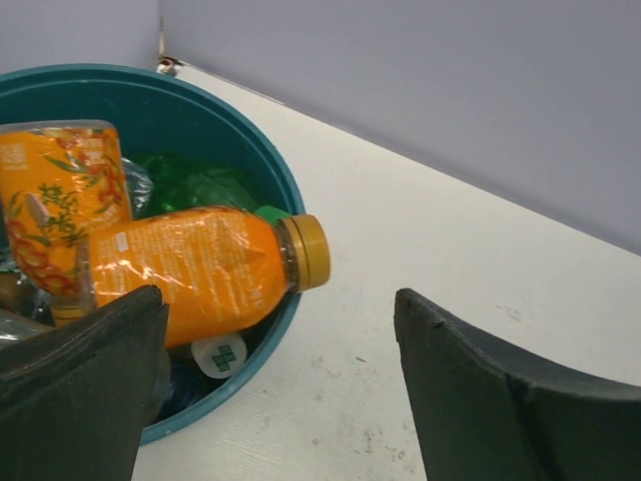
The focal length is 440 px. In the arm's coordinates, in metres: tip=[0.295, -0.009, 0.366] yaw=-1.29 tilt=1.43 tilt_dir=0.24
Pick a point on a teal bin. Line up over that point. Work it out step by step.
Teal bin: at (168, 115)
Spot straight below the gripper: (237, 370)
Offset right in the image: about -0.063 m
Offset up in the image: about 0.176 m
Image right, in the arm's axes = (cos(yaw), sin(yaw)) = (cos(-1.29), sin(-1.29)) = (0.277, -0.961)
Image up, in the arm's axes = (-sin(yaw), cos(yaw)) = (0.961, 0.277)
Move = offset right * image right + offset up * image up = -0.063 * (0.277, -0.961) + 0.176 * (0.961, 0.277) = (0.152, 0.109) m
Target = tip + move = (0.295, -0.009) + (0.152, 0.109) = (0.447, 0.100) m
Distance to move = sqrt(0.152^2 + 0.109^2) = 0.187 m
Lined up before the move (within 0.02 m)? 0.187 >= 0.02, so no
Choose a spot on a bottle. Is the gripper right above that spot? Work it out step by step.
Bottle: at (224, 261)
Spot straight below the gripper: (237, 370)
Offset right in the image: about -0.016 m
Offset up in the image: about 0.036 m
Image right, in the arm's axes = (cos(yaw), sin(yaw)) = (cos(-1.29), sin(-1.29)) = (0.277, -0.961)
Image up, in the arm's axes = (-sin(yaw), cos(yaw)) = (0.961, 0.277)
Move = offset right * image right + offset up * image up = -0.016 * (0.277, -0.961) + 0.036 * (0.961, 0.277) = (0.030, 0.025) m
Target = tip + move = (0.295, -0.009) + (0.030, 0.025) = (0.325, 0.016) m
Distance to move = sqrt(0.030^2 + 0.025^2) = 0.039 m
Lined up (within 0.02 m)? 0.039 >= 0.02, so no
